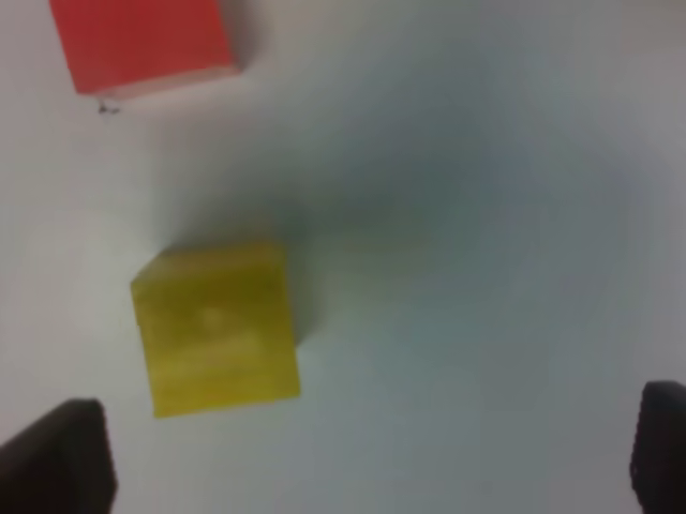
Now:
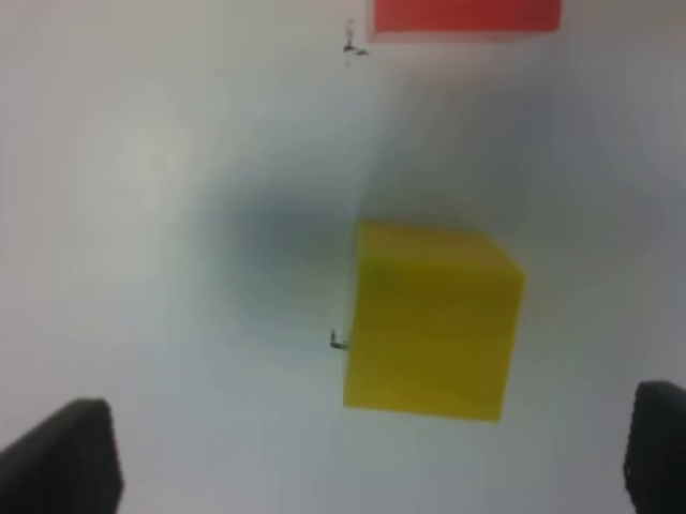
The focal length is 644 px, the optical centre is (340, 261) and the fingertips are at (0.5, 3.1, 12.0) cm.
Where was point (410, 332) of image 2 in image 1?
[196, 340]
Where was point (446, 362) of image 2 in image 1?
[236, 357]
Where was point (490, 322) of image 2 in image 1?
[263, 313]
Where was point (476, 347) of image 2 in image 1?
[258, 337]
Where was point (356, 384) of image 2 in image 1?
[162, 397]
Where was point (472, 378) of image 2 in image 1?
[263, 364]
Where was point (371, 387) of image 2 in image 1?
[177, 395]
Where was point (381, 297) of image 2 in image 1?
[163, 316]
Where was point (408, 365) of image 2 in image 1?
[203, 369]
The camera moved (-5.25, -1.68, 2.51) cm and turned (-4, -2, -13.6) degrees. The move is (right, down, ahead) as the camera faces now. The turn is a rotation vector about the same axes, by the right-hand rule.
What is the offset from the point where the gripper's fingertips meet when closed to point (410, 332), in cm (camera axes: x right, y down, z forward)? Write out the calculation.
Match in image 1: (196, 340)
Lens distortion: small
With the camera's turn undone = (196, 340) rotated by (4, 2, 13.6) degrees = (211, 262)
Parallax in x = 211 - 410 = -199 px
Pixels from centre = 211 - 340 = -129 px
Depth = (focal length · move right - pixels from centre · move ahead) / parallax = (644 · (-5.25) - (-129) · 2.51) / (-199) = (-3381 - (-323.79)) / (-199) = -3057.21 / (-199) = 15.4 cm
Right of the camera = (x - centre x) · depth / focal length = (410 - 340) · 15.4 / 644 = 1.7 cm
Down from the camera = (y - centre y) · depth / focal length = (332 - 261) · 15.4 / 644 = 1.7 cm
From the fingertips = (right, down, depth) - fingertips = (1.7, 1.7, 15.4) - (0.5, 3.1, 12.0) = (1.2, -1.4, 3.4) cm
Would closing now pinch that exact spot? no
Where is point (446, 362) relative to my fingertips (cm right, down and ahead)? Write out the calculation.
Match in image 1: (236, 357)
Lens distortion: small
With the camera's turn undone = (236, 357) rotated by (4, 2, 13.6) degrees = (245, 287)
Parallax in x = 245 - 446 = -201 px
Pixels from centre = 245 - 340 = -95 px
Depth = (focal length · move right - pixels from centre · move ahead) / parallax = (644 · (-5.25) - (-95) · 2.51) / (-201) = (-3381 - (-238.45)) / (-201) = -3142.55 / (-201) = 15.6 cm
Right of the camera = (x - centre x) · depth / focal length = (446 - 340) · 15.6 / 644 = 2.6 cm
Down from the camera = (y - centre y) · depth / focal length = (362 - 261) · 15.6 / 644 = 2.4 cm
From the fingertips = (right, down, depth) - fingertips = (2.6, 2.4, 15.6) - (0.5, 3.1, 12.0) = (2.1, -0.7, 3.6) cm
Would closing now pinch that exact spot? no
